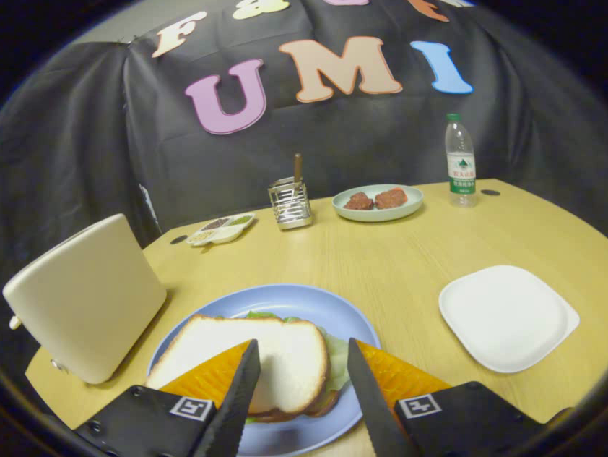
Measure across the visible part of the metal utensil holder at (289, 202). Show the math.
Actual span ≈ 8.3 cm
Opposite edges: (272, 207), (307, 198)
Span in pixels = √((307 - 272)² + (207 - 198)²) = 36 px
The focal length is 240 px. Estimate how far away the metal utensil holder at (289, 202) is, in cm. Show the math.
Distance = focal length · actual span / span in pixels = 240 · 8.3 / 36 = 55.3 cm
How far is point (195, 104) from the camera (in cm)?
65.0
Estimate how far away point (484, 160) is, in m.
0.623
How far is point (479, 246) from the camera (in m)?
0.303
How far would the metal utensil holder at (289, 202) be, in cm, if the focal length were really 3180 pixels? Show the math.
Distance = focal length · actual span / span in pixels = 3180 · 8.3 / 36 = 733.2 cm
